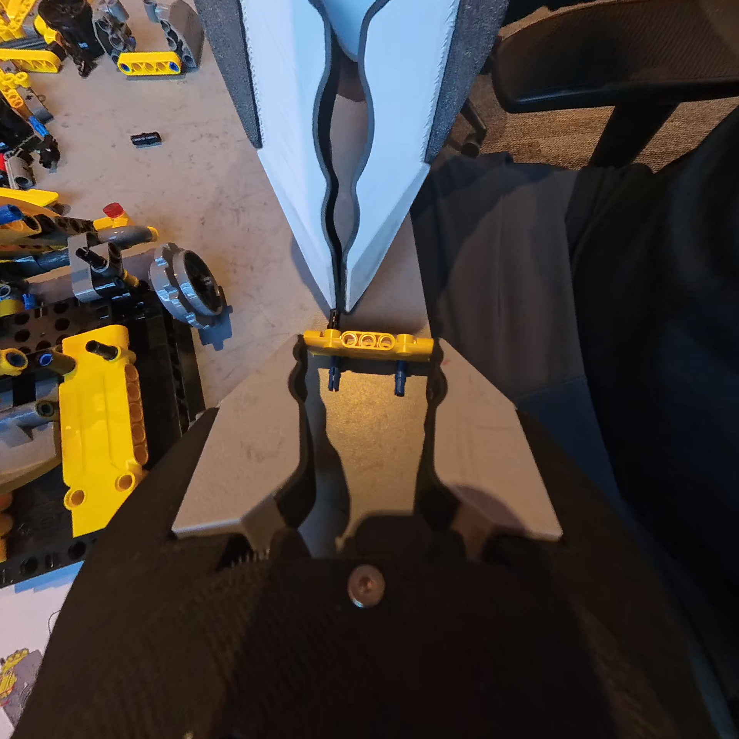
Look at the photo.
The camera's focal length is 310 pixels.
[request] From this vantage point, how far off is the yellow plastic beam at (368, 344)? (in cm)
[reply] 13.7
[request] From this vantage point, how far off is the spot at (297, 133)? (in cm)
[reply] 10.5
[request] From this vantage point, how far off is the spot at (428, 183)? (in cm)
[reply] 29.1
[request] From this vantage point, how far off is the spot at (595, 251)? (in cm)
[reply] 23.4
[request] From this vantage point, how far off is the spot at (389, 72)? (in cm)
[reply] 9.5
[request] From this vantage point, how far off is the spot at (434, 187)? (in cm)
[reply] 28.8
